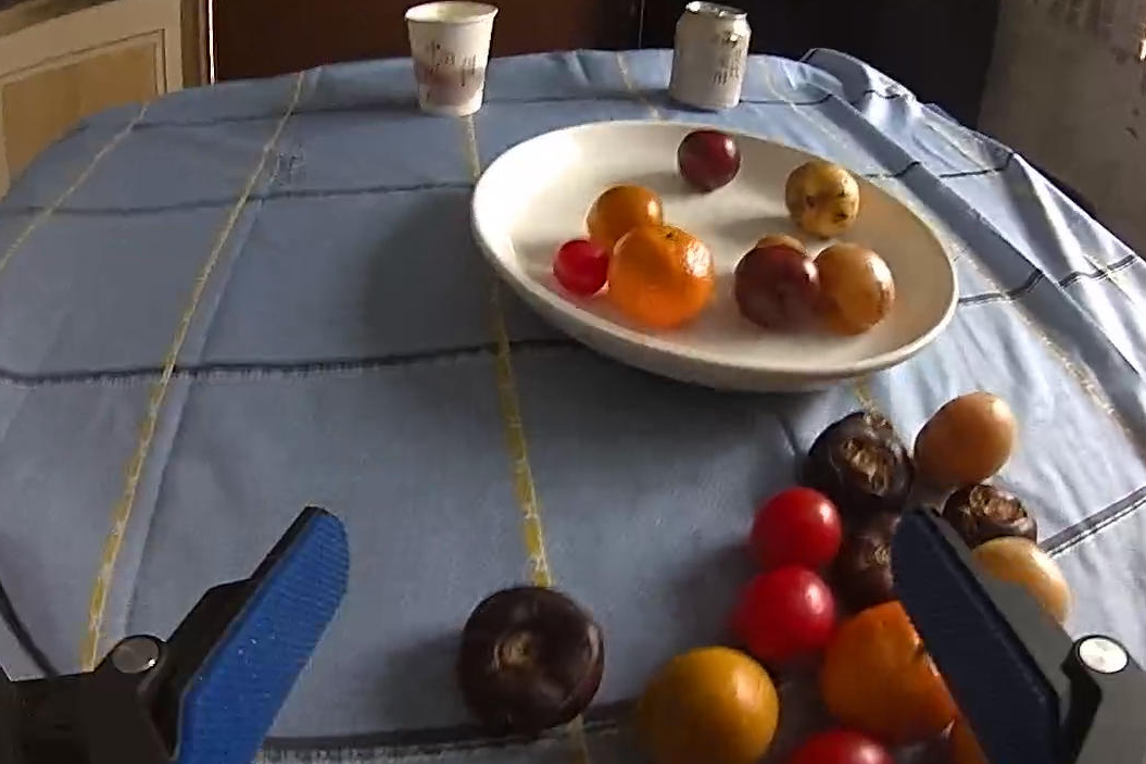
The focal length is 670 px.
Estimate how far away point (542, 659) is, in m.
0.16
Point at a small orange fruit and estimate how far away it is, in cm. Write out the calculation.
Pixel: (618, 209)
Opposite edges: (587, 228), (657, 195)
Size in the image = sqrt((657 - 587)^2 + (228 - 195)^2) = 77 px
Actual size: about 3.9 cm
Depth = focal length * actual size / size in the image = 670 * 3.9 / 77 = 33.9 cm
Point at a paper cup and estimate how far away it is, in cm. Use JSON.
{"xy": [450, 32], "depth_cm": 46.3}
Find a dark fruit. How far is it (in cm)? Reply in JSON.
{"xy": [528, 646], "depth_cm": 16.5}
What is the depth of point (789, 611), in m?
0.18
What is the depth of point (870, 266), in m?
0.30
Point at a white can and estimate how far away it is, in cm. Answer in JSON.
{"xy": [709, 62], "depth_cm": 54.2}
